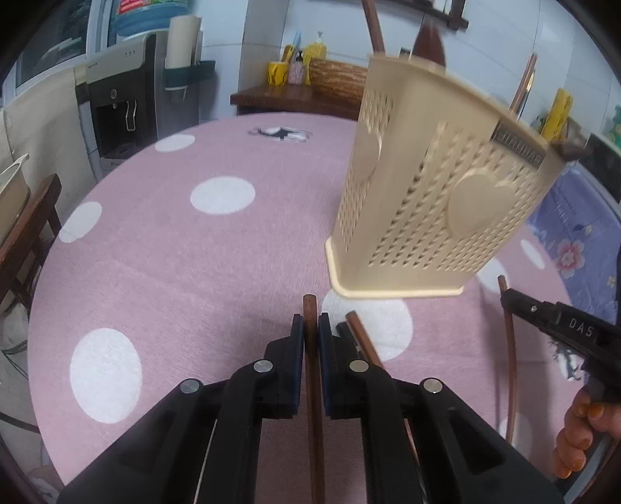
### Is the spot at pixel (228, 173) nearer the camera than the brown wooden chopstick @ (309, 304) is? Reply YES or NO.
NO

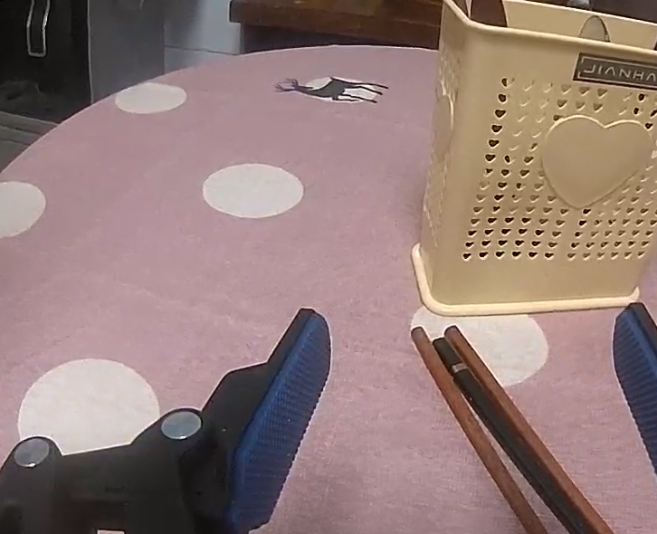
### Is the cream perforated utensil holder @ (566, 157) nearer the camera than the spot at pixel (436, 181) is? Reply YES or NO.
YES

